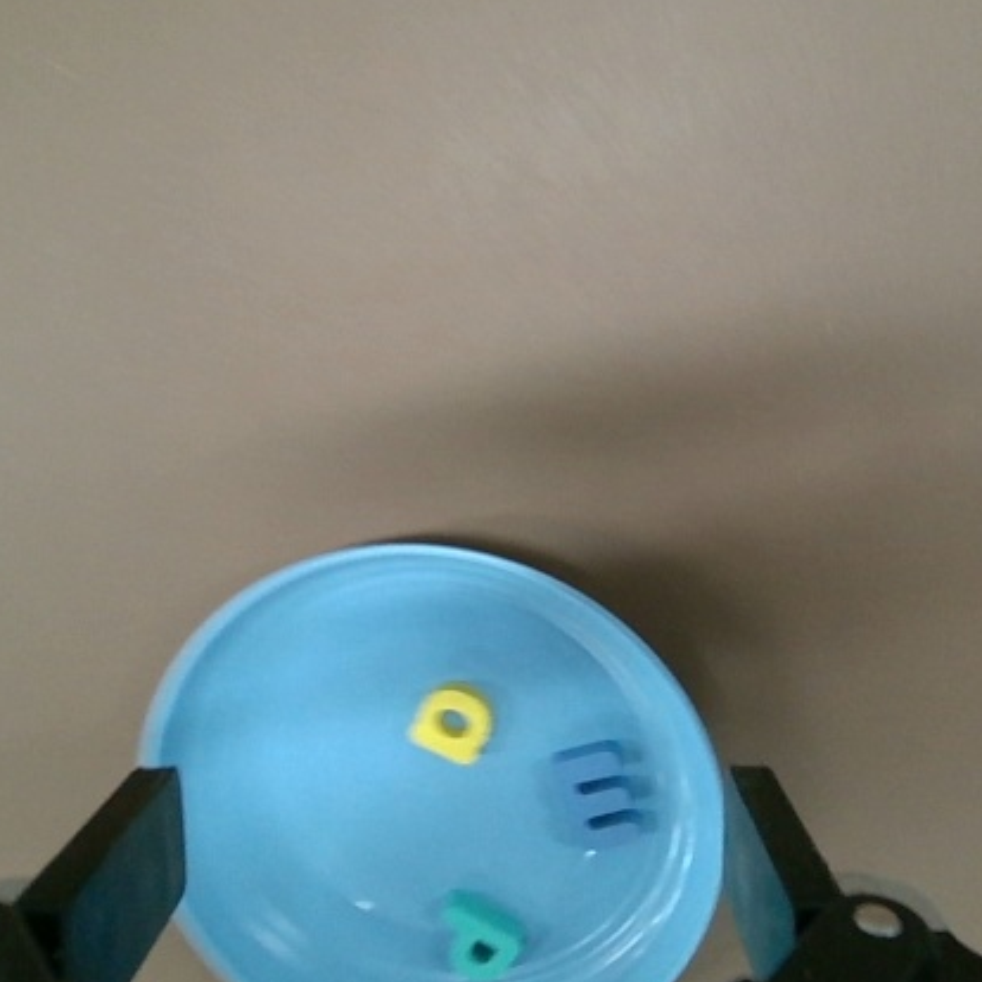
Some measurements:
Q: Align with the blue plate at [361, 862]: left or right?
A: left
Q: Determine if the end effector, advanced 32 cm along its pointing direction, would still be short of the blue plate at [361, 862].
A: no
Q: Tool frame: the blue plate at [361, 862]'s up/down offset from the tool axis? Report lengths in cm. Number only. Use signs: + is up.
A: -10.5
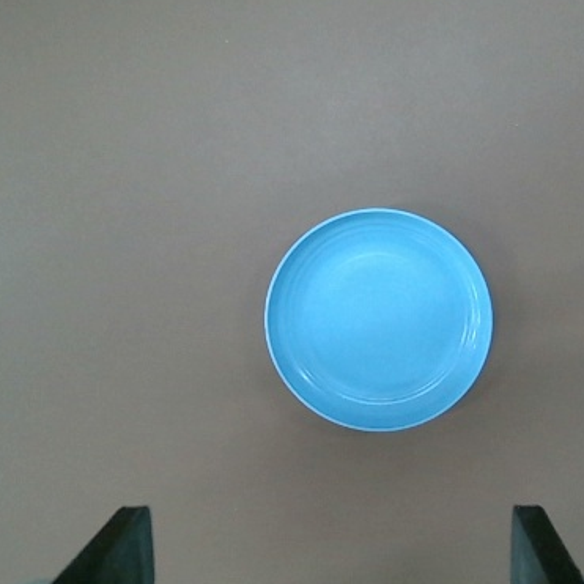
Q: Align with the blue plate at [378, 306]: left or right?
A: right
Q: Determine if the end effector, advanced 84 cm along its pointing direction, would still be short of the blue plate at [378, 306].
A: no
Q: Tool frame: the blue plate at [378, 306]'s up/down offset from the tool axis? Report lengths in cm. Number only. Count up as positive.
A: 1.3
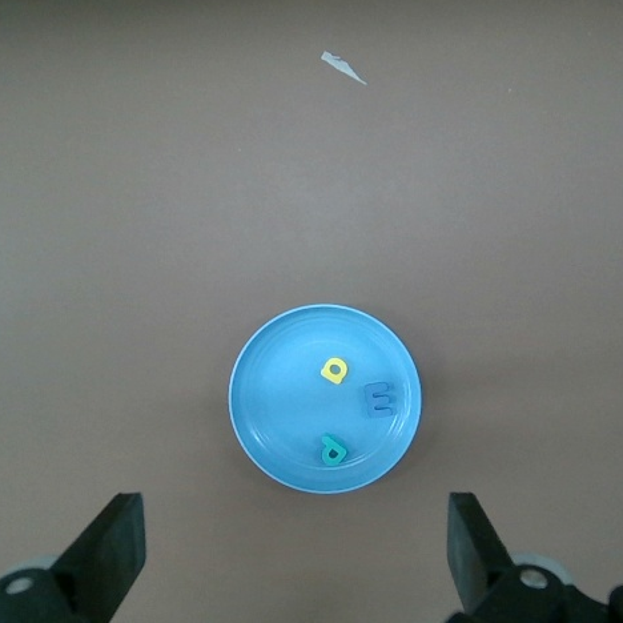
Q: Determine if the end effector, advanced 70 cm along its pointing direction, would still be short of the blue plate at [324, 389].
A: no
